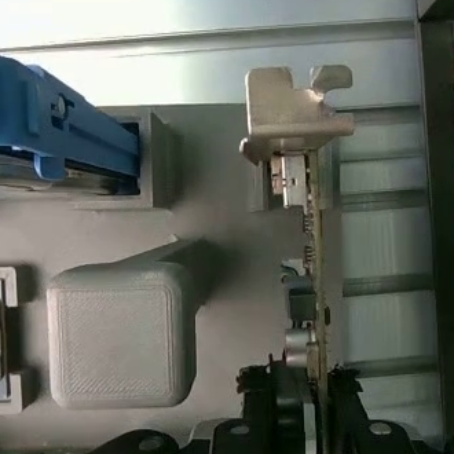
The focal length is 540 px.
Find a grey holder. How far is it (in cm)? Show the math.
Position in the image: (121, 315)
Edge pixels: (49, 328), (194, 323)
Apparent size = √((194 − 49)² + (328 − 323)²) = 145 px
True size ≈ 2.9 cm
Distance from the camera = focal length × true size ÷ apparent size = 540 × 2.9 ÷ 145 = 10.8 cm
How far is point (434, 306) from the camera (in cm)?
25.6
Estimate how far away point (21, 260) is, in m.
0.247
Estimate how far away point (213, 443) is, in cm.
10.2
